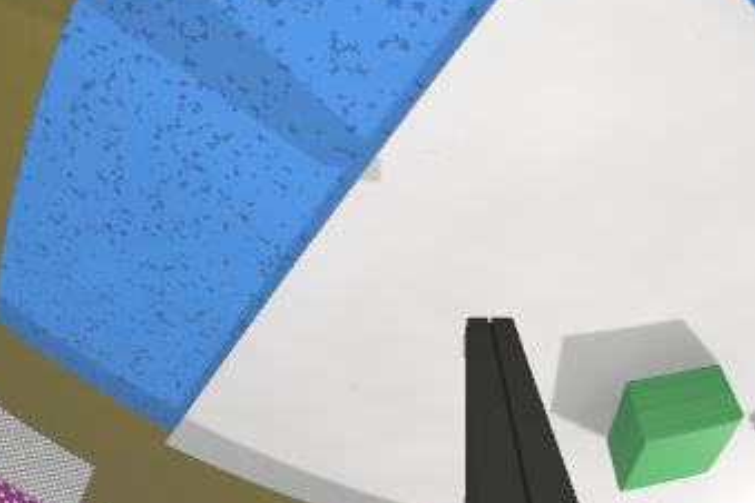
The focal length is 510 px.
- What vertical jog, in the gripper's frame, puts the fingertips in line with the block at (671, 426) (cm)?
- 6.9 cm down
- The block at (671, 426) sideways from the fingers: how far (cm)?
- 8.9 cm to the right
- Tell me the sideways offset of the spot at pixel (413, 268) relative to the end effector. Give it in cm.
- 2.2 cm to the left
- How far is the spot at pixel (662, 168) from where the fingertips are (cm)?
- 7.5 cm
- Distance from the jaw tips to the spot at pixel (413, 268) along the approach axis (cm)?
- 3.1 cm
